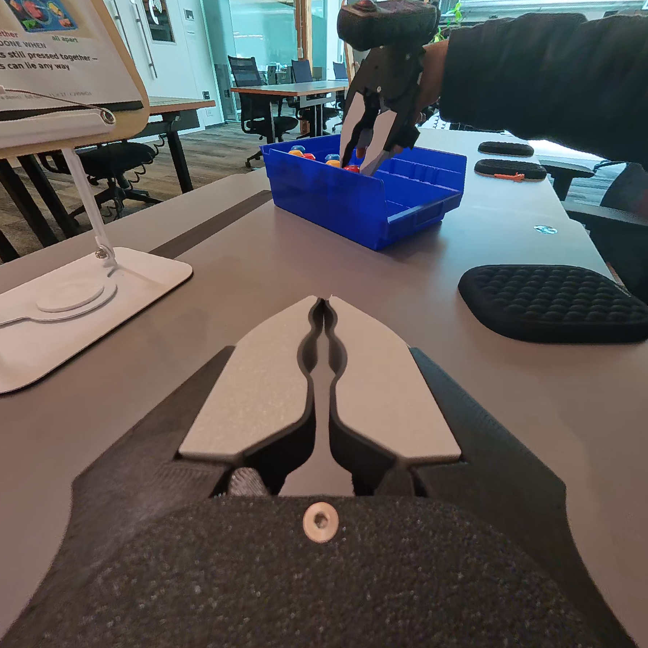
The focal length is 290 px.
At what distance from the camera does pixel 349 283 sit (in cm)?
37.0

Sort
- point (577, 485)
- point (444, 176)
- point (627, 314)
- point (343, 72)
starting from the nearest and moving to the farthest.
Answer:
point (577, 485) < point (627, 314) < point (444, 176) < point (343, 72)

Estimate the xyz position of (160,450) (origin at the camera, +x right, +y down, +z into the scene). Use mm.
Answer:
(-36, 28, 64)

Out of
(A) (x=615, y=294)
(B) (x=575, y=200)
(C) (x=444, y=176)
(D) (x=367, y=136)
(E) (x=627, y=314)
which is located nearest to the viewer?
(E) (x=627, y=314)

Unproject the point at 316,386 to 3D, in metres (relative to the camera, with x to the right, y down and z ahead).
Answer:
(-0.007, 0.053, 0.249)

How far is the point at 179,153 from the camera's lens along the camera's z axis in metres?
2.133

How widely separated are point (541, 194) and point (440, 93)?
47.1 cm

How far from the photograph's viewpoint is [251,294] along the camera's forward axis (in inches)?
13.78

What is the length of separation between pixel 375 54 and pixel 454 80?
0.327ft

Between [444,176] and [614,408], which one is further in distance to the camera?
[444,176]

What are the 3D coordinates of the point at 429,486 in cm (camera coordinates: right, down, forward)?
(2.1, 3.3, 5.9)

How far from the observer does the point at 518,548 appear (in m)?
0.050

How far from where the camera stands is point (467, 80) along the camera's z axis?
0.341 metres

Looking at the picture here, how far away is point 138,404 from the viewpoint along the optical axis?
23.5 centimetres

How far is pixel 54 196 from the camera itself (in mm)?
1176

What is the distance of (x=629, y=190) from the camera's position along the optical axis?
92.7cm

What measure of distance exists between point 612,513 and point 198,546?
250mm

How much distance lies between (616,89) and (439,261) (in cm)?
23.4

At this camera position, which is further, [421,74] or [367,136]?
[367,136]

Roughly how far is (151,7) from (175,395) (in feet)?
21.294

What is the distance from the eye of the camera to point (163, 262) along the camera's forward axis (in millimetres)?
394

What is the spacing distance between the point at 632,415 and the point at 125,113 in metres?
0.546

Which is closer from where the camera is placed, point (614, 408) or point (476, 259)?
point (614, 408)
